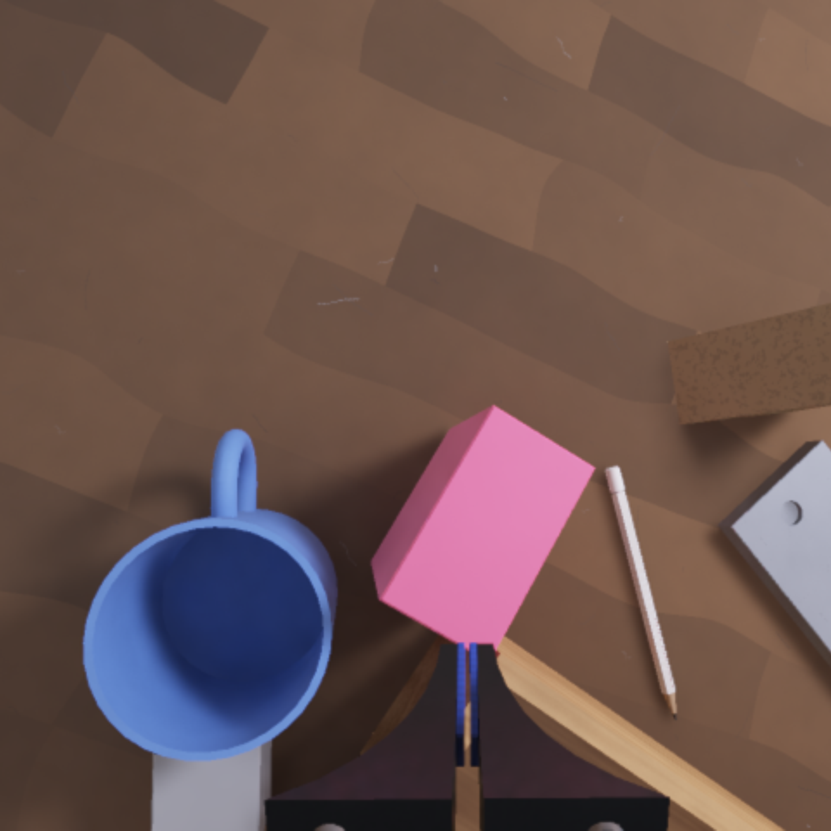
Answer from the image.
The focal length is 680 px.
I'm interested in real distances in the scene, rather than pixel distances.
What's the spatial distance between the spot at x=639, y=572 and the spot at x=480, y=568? 15.7 centimetres
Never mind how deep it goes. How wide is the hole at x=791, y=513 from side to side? 1.4 centimetres
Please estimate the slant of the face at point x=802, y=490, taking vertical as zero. 89°
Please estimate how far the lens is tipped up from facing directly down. 7°
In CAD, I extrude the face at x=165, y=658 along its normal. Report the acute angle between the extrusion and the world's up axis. 90°
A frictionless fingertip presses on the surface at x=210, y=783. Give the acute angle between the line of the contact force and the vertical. 0°
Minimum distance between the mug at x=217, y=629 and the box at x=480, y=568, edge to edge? 1.9 centimetres
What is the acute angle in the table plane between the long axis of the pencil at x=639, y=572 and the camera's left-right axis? 77°
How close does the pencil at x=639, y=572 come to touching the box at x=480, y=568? 4.8 centimetres
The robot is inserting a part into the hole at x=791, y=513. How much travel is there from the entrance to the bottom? 0.4 centimetres
